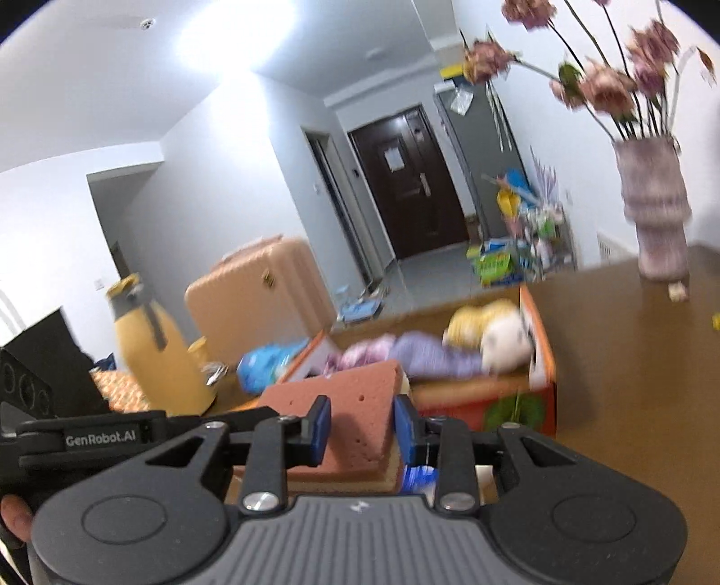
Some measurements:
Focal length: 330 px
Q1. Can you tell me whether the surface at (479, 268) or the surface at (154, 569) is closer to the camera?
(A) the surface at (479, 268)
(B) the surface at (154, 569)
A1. B

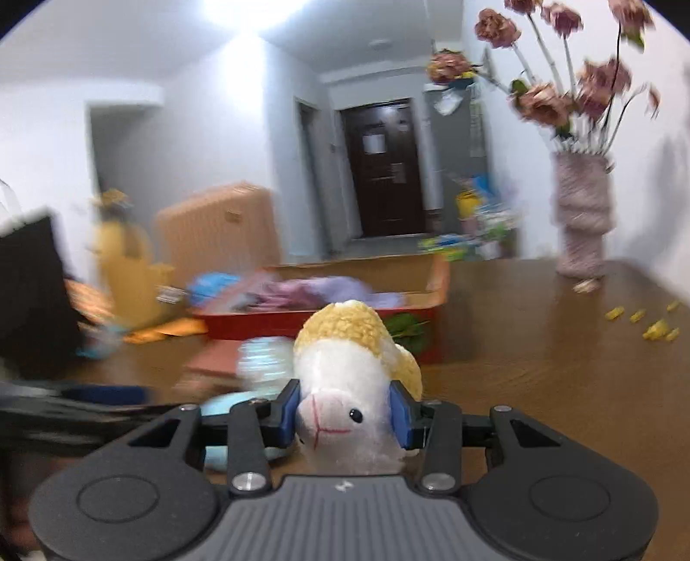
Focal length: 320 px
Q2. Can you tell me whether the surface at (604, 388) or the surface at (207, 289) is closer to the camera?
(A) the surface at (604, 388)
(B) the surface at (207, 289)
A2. A

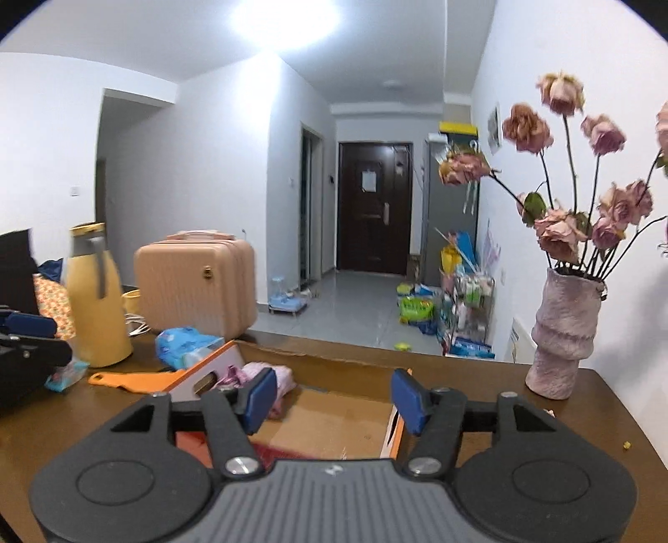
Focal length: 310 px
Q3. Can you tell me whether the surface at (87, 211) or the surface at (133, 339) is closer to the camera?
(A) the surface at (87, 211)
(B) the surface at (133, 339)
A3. B

